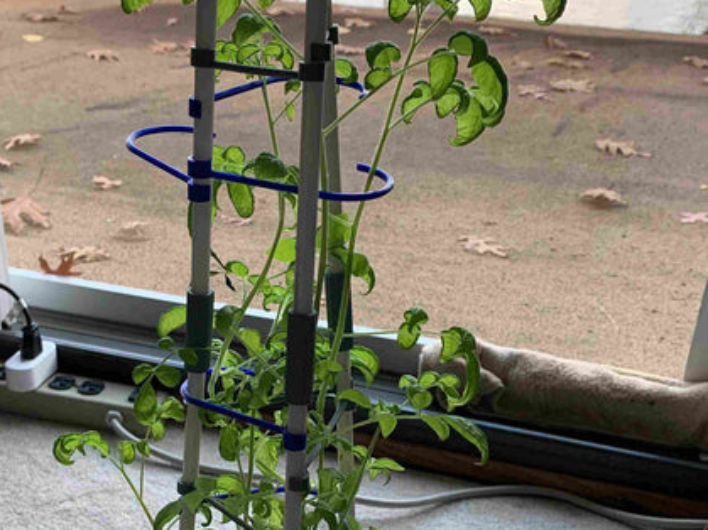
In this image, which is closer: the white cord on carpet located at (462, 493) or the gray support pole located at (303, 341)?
gray support pole

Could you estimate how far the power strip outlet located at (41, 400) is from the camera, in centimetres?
215.2

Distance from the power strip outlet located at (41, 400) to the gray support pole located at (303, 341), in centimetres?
95.9

